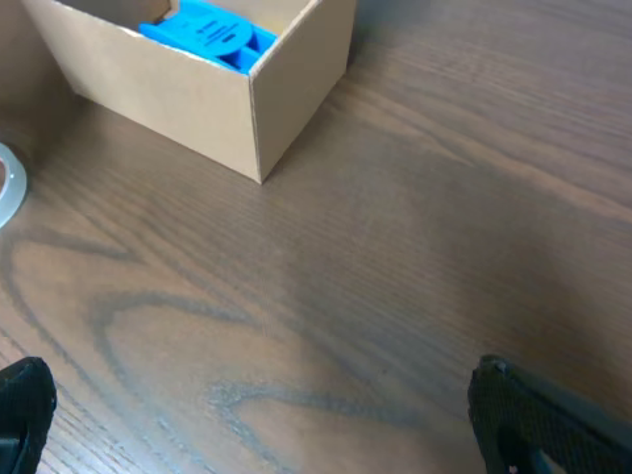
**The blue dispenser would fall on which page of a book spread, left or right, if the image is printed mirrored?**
right

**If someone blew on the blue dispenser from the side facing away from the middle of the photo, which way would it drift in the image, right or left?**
right

